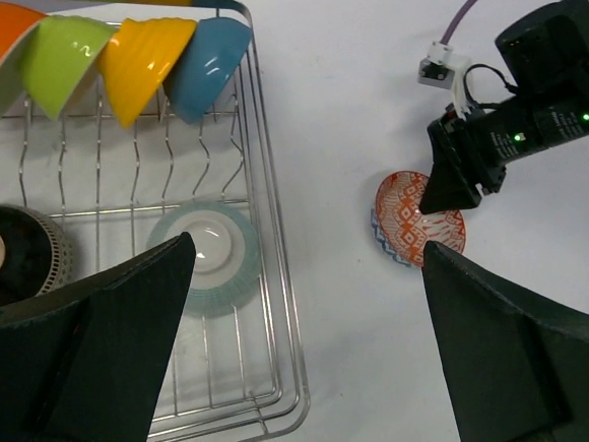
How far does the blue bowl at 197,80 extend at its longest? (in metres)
0.103m, roughly.
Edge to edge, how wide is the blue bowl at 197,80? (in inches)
Best guess: 1.8in.
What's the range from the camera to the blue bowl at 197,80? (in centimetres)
Estimated at 35.6cm.
